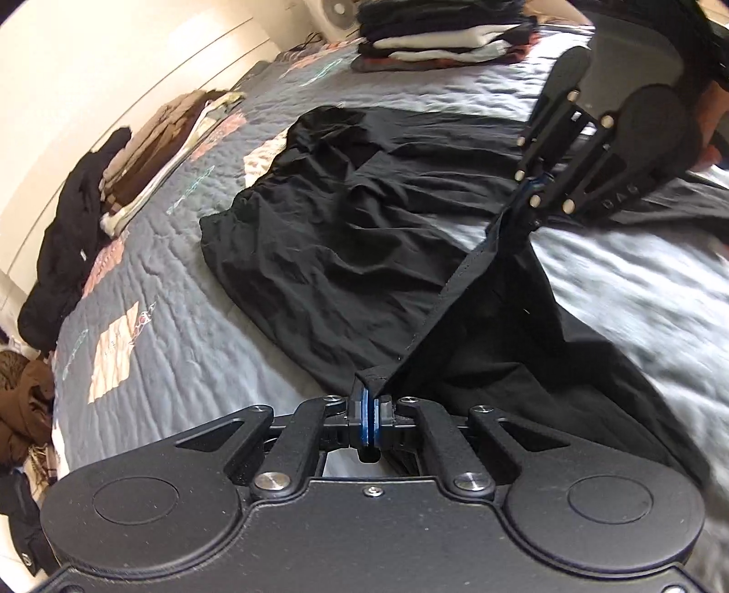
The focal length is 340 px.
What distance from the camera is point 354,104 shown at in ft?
1.97

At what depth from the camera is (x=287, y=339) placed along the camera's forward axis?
1.053ft

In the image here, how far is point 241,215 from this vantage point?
0.45 meters

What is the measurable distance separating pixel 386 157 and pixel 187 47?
55.71 inches

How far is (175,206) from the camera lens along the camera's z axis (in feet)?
2.35

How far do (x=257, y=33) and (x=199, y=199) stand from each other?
123.1 centimetres

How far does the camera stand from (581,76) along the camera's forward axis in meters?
0.13

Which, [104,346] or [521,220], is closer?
[521,220]

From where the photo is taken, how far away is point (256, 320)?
352 mm

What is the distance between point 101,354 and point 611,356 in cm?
76.5

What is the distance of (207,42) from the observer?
1.09m

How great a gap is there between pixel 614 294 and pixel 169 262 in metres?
0.66

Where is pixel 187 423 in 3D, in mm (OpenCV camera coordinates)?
(-206, 137, 318)

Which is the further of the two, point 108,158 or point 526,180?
point 108,158

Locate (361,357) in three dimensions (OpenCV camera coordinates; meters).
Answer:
(-0.009, 0.047, 0.275)

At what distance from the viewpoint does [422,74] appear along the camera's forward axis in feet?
1.88

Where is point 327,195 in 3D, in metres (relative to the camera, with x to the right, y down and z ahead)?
(-0.059, -0.132, 0.419)

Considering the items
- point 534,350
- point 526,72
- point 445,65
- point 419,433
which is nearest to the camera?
point 419,433

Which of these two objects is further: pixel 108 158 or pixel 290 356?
pixel 108 158

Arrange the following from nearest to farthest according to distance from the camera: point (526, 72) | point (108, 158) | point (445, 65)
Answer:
point (526, 72), point (445, 65), point (108, 158)

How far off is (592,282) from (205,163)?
0.93 metres

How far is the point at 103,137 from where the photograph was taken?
0.95m

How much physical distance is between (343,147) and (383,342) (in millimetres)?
336
